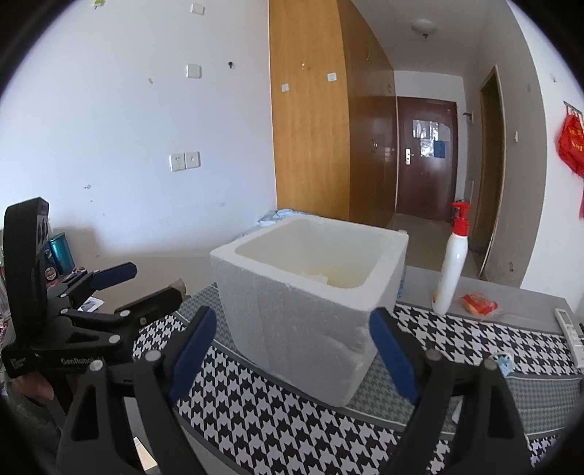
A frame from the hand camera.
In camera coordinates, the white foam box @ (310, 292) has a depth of 6.5 in.
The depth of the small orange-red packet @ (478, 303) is 12.0 in.
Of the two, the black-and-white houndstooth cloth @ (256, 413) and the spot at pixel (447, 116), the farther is the spot at pixel (447, 116).
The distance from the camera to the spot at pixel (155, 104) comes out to 30.0 in.
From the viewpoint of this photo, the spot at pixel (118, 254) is 31.9 in away.
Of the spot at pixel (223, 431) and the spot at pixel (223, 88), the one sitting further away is the spot at pixel (223, 88).
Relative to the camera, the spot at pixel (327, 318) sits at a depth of 6.5 in.
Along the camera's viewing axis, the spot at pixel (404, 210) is 136.8 in out.
